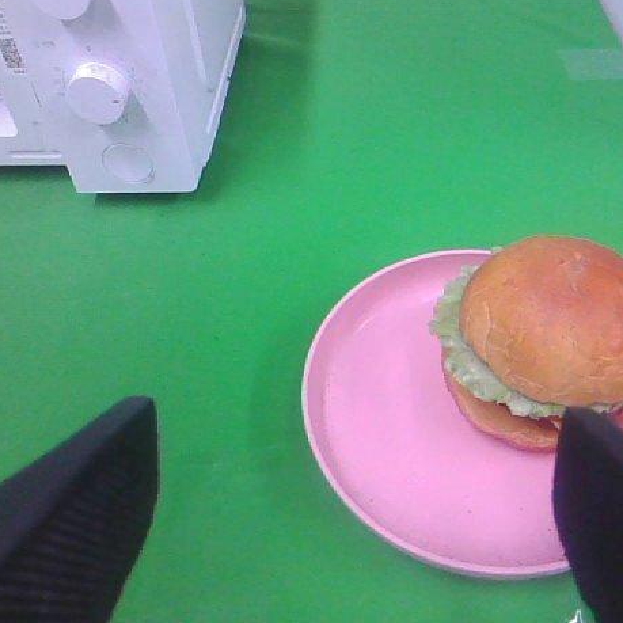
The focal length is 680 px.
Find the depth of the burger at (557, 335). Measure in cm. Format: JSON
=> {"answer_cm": 33.6}
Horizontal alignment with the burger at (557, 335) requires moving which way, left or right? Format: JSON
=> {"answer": "right"}
